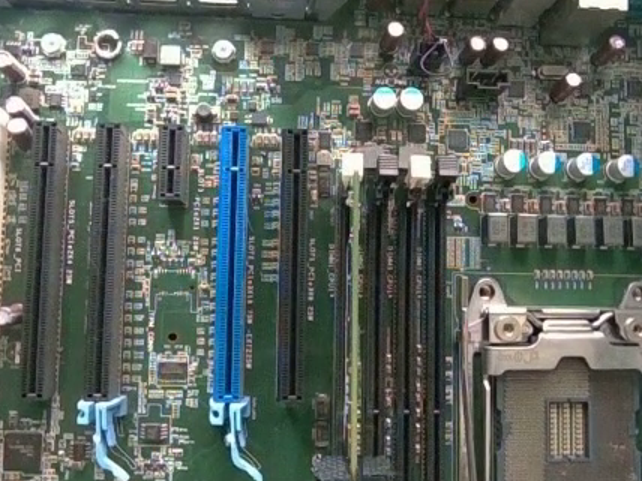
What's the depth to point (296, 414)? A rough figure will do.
Around 8 inches.
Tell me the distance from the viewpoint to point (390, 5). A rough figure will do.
Around 8 inches.
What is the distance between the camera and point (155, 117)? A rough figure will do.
Around 8 inches.
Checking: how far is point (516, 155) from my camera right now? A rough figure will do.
Around 8 inches.
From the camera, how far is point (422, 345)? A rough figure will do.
Around 8 inches.
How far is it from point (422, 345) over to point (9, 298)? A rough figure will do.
Around 6 inches.
